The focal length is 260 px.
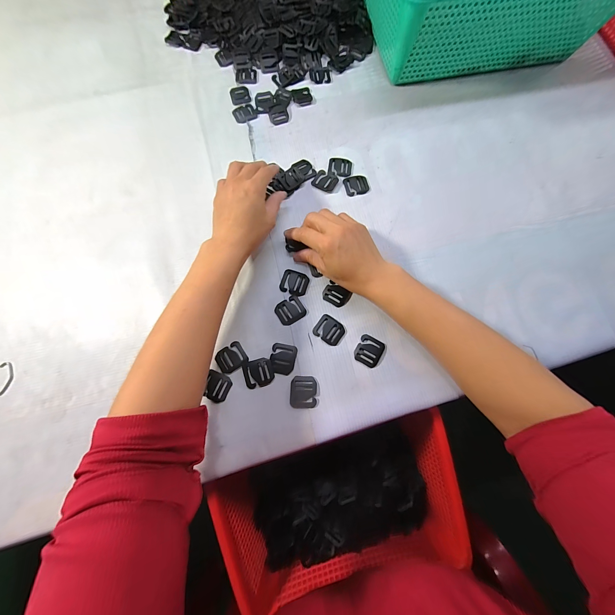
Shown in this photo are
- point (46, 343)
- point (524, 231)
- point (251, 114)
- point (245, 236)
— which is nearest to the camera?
point (245, 236)

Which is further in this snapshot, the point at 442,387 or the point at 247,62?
the point at 247,62

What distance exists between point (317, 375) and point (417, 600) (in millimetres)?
193

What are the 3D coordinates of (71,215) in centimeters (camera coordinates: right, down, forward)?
(-33.8, -13.1, 37.3)

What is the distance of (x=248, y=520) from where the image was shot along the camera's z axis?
37.3cm

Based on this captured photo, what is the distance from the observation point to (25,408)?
300 millimetres

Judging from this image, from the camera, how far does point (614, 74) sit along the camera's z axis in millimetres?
439

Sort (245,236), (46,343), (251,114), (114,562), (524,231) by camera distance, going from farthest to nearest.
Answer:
(251,114) → (524,231) → (46,343) → (245,236) → (114,562)

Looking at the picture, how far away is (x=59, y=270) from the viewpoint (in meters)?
0.346

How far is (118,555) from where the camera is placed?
14.8cm

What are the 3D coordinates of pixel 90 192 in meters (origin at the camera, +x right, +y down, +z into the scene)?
(-0.317, -0.168, 0.383)

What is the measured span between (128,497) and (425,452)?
14.08 inches

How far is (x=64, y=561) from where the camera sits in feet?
0.472

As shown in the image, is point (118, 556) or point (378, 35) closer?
point (118, 556)

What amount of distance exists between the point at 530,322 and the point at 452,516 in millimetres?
275

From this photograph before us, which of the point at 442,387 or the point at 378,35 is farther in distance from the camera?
the point at 378,35

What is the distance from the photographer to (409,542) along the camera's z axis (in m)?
0.374

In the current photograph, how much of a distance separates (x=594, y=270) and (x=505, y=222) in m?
0.128

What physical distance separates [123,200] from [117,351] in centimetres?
22.0

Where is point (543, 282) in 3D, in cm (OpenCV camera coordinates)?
(31.0, -3.2, 34.2)

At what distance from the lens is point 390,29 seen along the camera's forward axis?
0.391 meters

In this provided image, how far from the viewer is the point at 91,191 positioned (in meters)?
0.383

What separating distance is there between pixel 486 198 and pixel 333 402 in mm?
363
